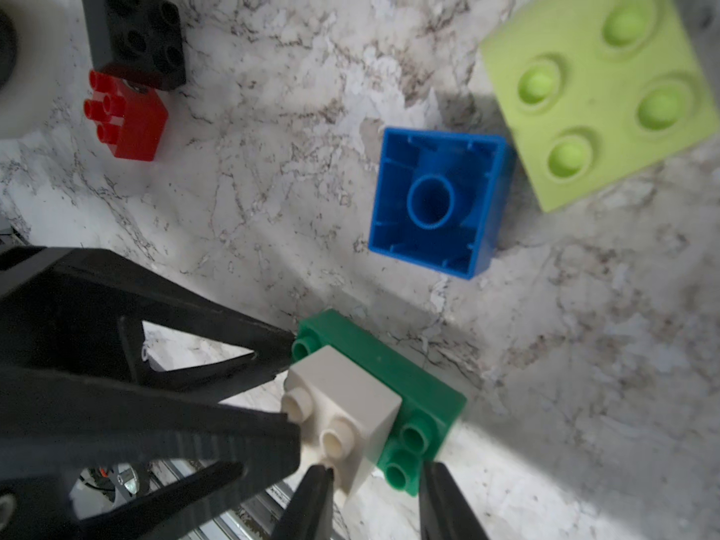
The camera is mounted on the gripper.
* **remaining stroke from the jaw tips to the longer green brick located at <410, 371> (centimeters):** 2.9
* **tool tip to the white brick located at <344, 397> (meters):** 0.025
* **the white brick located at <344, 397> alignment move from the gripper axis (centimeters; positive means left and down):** (0.8, -2.1)
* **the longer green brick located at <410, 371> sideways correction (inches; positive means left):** -0.5
